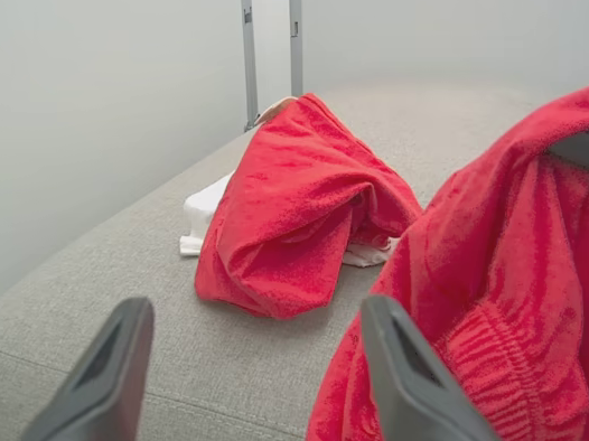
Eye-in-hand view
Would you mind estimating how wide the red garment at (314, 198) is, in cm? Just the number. 10.0
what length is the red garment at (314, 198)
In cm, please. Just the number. 15.5
